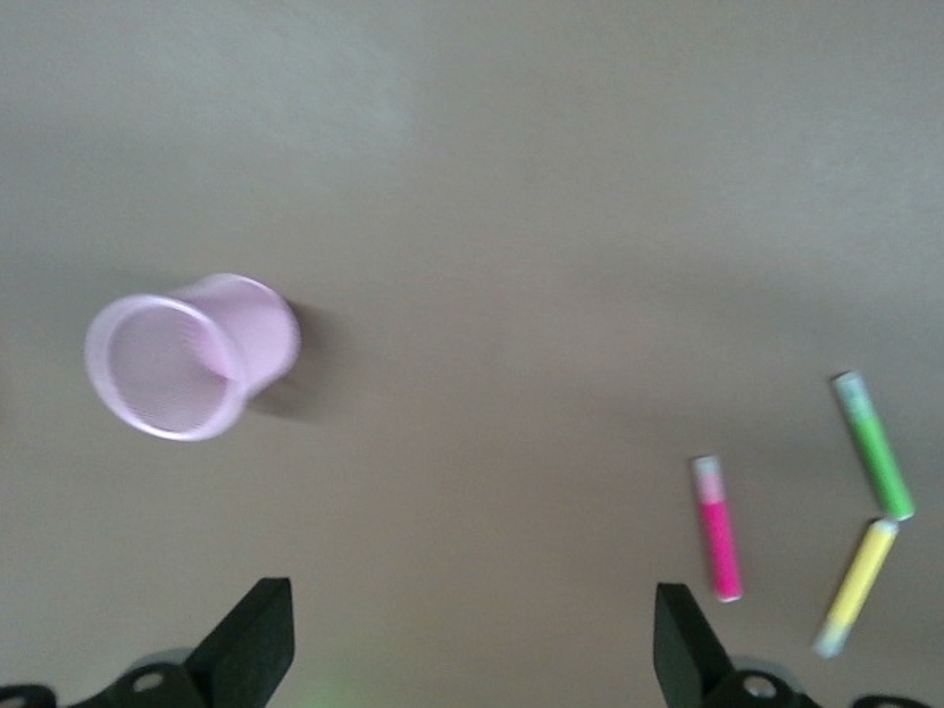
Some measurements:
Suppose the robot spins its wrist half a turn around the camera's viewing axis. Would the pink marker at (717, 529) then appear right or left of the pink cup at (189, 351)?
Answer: Left.
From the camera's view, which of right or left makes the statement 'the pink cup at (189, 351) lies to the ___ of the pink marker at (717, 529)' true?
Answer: Left.
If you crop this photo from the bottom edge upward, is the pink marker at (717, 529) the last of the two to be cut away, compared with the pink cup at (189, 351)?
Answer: No.
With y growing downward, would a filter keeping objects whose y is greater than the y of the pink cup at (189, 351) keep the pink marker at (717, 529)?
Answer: Yes.
